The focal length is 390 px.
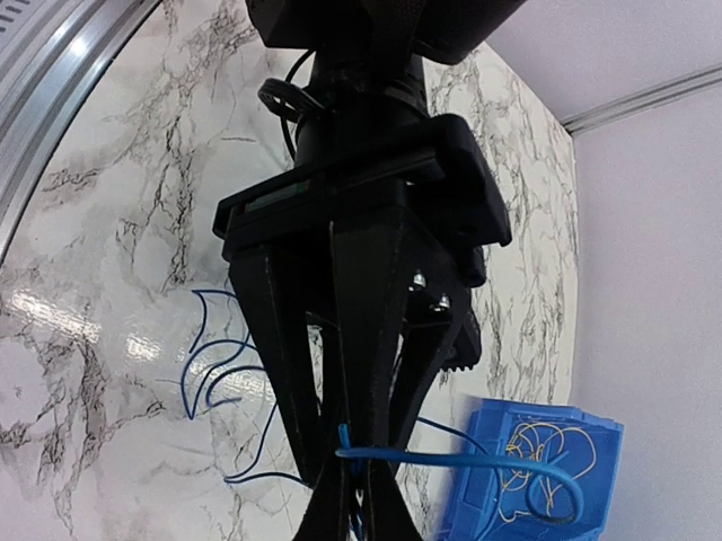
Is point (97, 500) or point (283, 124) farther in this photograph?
point (283, 124)

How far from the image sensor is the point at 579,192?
2.243ft

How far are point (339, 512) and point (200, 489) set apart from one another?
22.0 cm

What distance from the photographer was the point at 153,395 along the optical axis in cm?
22.3

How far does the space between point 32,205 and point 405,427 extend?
0.25 meters

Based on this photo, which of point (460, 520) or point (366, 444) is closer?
point (366, 444)

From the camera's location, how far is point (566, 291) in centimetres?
56.5

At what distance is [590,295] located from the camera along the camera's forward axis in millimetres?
596

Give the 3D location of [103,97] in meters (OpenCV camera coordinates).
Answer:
(-0.180, -0.123, 0.223)

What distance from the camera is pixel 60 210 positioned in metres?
0.20

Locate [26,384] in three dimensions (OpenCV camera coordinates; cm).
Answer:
(-20.1, 7.2, 17.5)

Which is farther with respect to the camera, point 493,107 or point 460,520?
point 493,107

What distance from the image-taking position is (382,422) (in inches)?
3.87

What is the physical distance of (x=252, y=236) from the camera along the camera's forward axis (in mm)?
124

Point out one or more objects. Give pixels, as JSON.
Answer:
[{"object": "blue strand", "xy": [451, 459]}]

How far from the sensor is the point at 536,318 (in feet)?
1.62

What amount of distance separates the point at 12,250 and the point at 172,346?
0.415ft

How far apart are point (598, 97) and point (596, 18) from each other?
20.2 cm
